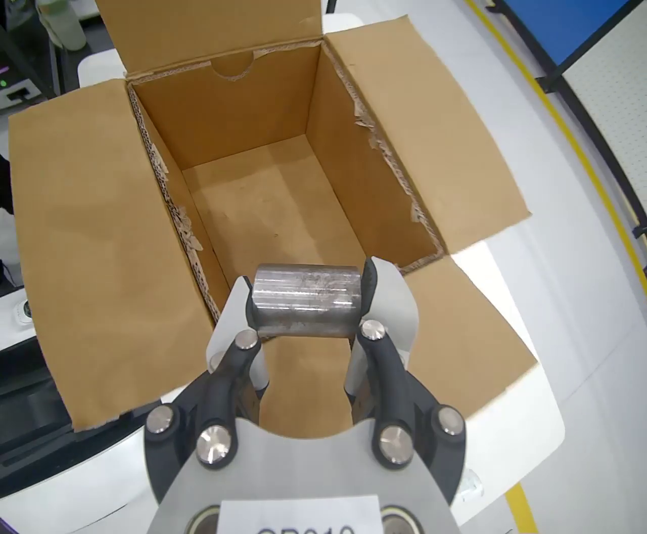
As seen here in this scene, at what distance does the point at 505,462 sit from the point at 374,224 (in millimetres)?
435

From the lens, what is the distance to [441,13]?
1.582 meters

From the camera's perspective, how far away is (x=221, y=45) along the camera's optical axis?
236 mm

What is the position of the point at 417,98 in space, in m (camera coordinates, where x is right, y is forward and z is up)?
(0.119, 0.280, 0.206)

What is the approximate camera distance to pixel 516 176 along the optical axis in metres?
1.379

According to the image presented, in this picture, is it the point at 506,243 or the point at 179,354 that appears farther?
the point at 506,243

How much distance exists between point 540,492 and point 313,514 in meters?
1.696

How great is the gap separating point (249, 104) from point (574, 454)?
1.916 m

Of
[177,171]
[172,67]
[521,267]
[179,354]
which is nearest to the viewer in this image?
[179,354]

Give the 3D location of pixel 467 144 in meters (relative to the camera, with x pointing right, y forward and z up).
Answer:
(0.175, 0.274, 0.146)

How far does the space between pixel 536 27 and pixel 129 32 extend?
2.630 metres

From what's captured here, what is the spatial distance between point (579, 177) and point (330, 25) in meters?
1.969

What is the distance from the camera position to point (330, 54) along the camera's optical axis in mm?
279

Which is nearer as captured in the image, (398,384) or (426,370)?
(398,384)

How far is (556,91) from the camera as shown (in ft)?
5.161

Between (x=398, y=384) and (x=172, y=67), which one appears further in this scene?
(x=172, y=67)

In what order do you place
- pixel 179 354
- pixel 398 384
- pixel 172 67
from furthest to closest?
pixel 172 67, pixel 179 354, pixel 398 384

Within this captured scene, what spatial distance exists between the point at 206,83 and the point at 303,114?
5.98 inches

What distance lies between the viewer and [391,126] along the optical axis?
0.880 ft

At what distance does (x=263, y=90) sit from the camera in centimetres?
30.1

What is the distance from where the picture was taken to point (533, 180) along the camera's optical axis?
139.7 centimetres

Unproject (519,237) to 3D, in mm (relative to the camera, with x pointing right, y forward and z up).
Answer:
(1099, 1287, 177)

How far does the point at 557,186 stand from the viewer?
1.422 meters
